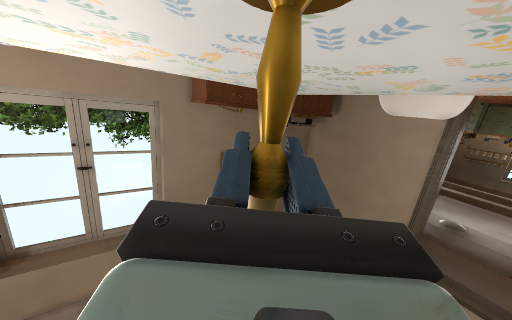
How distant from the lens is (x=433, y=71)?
0.382 meters

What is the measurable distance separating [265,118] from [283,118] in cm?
1.1

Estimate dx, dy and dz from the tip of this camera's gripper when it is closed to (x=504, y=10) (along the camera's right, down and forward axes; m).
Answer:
(0.220, -0.128, 0.018)

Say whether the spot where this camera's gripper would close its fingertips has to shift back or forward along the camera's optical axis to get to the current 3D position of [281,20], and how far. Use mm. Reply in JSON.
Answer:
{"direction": "back", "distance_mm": 53}

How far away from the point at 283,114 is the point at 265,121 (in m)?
0.012

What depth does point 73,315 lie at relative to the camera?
161.1 centimetres

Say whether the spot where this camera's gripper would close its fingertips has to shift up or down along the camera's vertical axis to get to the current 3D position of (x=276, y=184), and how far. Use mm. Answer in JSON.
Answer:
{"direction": "down", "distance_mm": 24}

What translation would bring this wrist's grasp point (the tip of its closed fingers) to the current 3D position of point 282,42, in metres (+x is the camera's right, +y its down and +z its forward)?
(0.006, -0.054, -0.053)

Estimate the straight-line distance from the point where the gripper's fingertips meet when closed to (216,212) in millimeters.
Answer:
95

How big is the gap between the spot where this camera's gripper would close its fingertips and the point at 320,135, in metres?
2.629

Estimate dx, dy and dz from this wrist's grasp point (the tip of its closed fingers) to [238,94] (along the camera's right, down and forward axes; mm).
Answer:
(-151, -525, 1369)

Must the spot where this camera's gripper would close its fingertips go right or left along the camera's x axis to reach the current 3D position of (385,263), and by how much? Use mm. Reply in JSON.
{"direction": "right", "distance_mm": 31}

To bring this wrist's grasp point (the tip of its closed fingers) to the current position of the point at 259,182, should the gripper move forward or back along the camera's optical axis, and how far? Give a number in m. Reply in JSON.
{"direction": "back", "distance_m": 0.036}

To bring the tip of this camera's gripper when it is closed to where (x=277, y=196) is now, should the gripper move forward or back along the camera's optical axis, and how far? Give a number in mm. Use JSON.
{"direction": "back", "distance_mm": 30}

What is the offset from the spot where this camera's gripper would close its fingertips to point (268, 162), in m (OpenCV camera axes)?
(0.000, 0.010, -0.038)

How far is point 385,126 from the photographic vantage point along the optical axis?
1925 millimetres

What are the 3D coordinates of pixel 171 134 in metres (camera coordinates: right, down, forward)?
(-0.791, -0.239, 1.747)

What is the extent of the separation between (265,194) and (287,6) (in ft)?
0.346

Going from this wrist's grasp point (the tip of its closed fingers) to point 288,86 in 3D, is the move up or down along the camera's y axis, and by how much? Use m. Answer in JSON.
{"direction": "up", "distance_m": 0.033}

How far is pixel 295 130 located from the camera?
2.578 meters
